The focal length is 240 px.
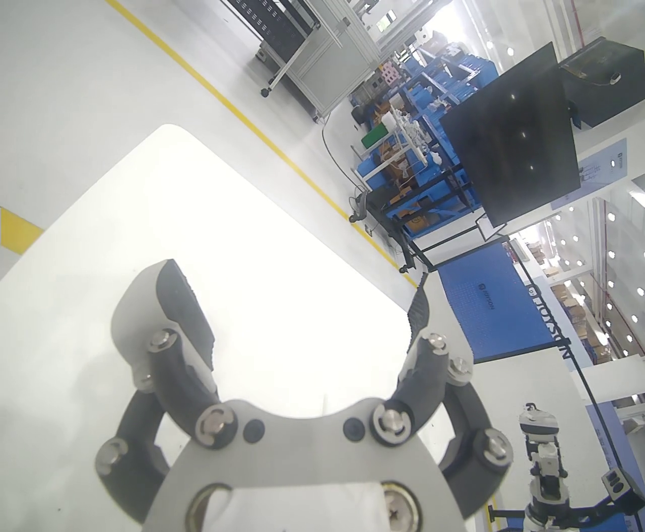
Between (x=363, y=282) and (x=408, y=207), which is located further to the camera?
(x=408, y=207)

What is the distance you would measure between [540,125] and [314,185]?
5.940ft

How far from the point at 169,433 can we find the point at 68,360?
0.343 ft

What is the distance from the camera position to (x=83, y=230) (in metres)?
0.21

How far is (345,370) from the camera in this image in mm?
419

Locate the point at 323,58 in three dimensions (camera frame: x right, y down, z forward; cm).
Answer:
(10.7, -211.7, 235.5)

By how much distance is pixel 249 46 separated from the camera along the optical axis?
2387mm

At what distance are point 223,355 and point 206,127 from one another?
1.57 m

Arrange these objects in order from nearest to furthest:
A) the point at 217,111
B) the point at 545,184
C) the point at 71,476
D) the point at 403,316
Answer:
1. the point at 71,476
2. the point at 403,316
3. the point at 217,111
4. the point at 545,184

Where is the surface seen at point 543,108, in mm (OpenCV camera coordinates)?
(1687, -1152, 1593)

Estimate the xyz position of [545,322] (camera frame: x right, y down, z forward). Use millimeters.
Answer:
(2601, 621, 2531)

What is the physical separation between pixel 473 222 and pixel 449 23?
5.20 m

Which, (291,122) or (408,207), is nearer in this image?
(291,122)

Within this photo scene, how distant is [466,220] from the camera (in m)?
3.09

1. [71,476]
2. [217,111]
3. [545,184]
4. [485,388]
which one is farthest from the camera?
[485,388]

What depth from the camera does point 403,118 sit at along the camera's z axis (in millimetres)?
2817

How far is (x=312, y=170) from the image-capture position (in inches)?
88.13

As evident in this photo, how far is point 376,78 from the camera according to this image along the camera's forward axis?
4511 mm

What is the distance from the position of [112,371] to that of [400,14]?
11.349ft

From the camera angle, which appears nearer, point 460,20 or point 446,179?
point 446,179

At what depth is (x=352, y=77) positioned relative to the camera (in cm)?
244.8

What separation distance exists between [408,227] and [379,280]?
1.28m

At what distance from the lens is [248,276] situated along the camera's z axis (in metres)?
0.34
